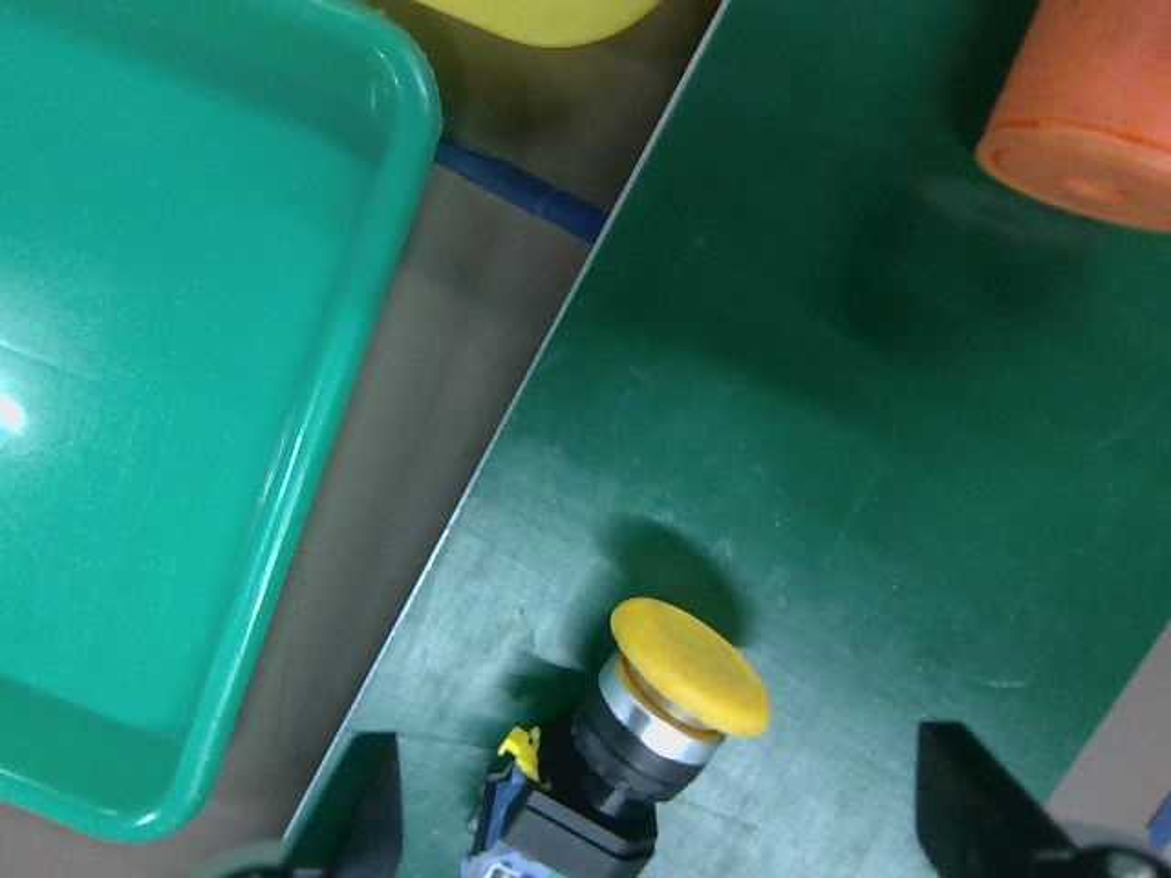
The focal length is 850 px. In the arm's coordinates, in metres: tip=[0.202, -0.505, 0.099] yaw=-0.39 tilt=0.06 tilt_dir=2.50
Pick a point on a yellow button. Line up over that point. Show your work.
Yellow button: at (672, 650)
Where the gripper would land: (650, 708)
Error right in the picture ≈ 0.004 m
Error up in the picture ≈ 0.011 m
Picture right, in the arm's axes = (cos(yaw), sin(yaw)) = (cos(-0.39), sin(-0.39)) = (0.925, -0.380)
Picture up, in the arm's axes = (-sin(yaw), cos(yaw)) = (0.380, 0.925)
Move = error right × picture right + error up × picture up = 0.004 × (0.925, -0.380) + 0.011 × (0.380, 0.925) = (0.008, 0.009) m
Target = tip + move = (0.202, -0.505) + (0.008, 0.009) = (0.210, -0.496) m
Distance to move = √(0.008² + 0.009²) = 0.012 m
Lined up before moving (within 0.02 m)? 0.012 < 0.02, so yes
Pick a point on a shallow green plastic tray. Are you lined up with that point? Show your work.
Shallow green plastic tray: at (213, 163)
Where the gripper would land: (650, 708)
Error right in the picture ≈ -0.123 m
Error up in the picture ≈ 0.131 m
Picture right, in the arm's axes = (cos(yaw), sin(yaw)) = (cos(-0.39), sin(-0.39)) = (0.925, -0.380)
Picture up, in the arm's axes = (-sin(yaw), cos(yaw)) = (0.380, 0.925)
Move = error right × picture right + error up × picture up = -0.123 × (0.925, -0.380) + 0.131 × (0.380, 0.925) = (-0.064, 0.168) m
Target = tip + move = (0.202, -0.505) + (-0.064, 0.168) = (0.138, -0.337) m
Distance to move = √((-0.064)² + 0.168²) = 0.180 m
Lined up (within 0.02 m)? 0.180 ≥ 0.02, so no
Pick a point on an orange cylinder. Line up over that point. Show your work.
Orange cylinder: at (1080, 127)
Where the gripper would land: (650, 708)
Error right in the picture ≈ 0.071 m
Error up in the picture ≈ 0.108 m
Picture right, in the arm's axes = (cos(yaw), sin(yaw)) = (cos(-0.39), sin(-0.39)) = (0.925, -0.380)
Picture up, in the arm's axes = (-sin(yaw), cos(yaw)) = (0.380, 0.925)
Move = error right × picture right + error up × picture up = 0.071 × (0.925, -0.380) + 0.108 × (0.380, 0.925) = (0.107, 0.073) m
Target = tip + move = (0.202, -0.505) + (0.107, 0.073) = (0.309, -0.432) m
Distance to move = √(0.107² + 0.073²) = 0.130 m
Lined up before moving (within 0.02 m)? 0.130 ≥ 0.02, so no
